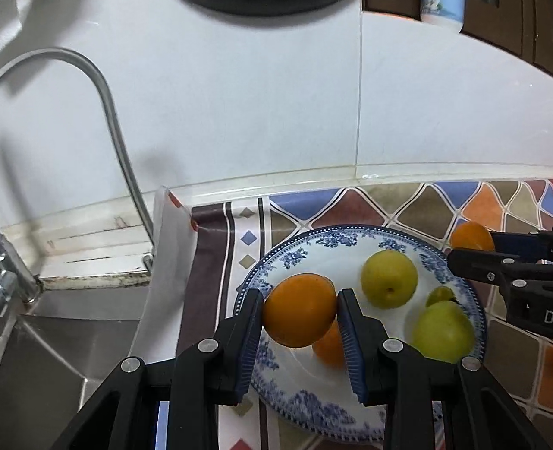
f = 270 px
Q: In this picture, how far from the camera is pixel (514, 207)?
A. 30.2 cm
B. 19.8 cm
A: A
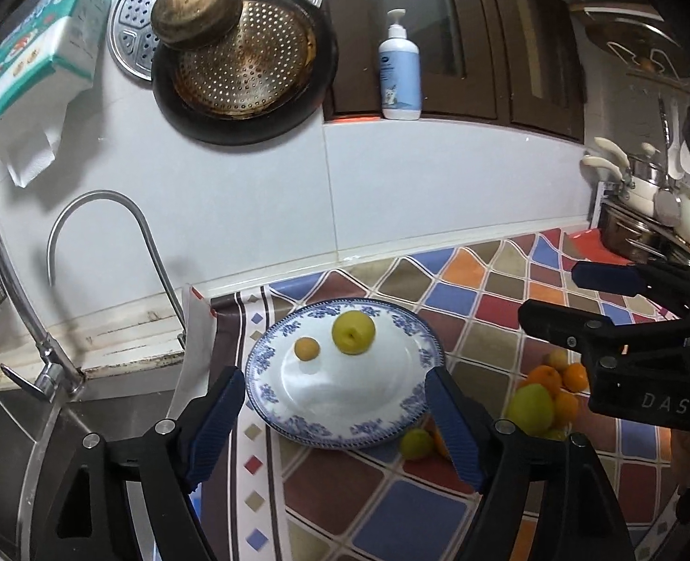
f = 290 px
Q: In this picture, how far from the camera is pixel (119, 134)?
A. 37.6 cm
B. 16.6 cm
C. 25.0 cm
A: C
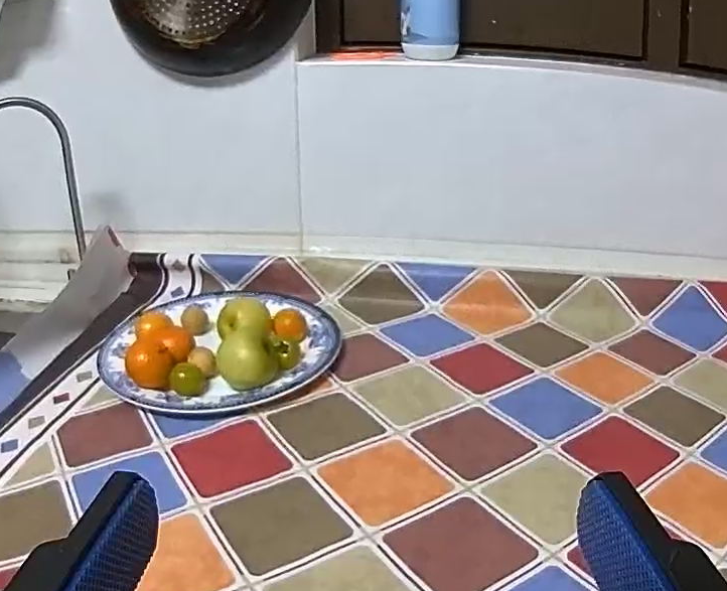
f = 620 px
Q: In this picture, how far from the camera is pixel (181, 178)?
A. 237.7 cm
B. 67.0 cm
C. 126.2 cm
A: B
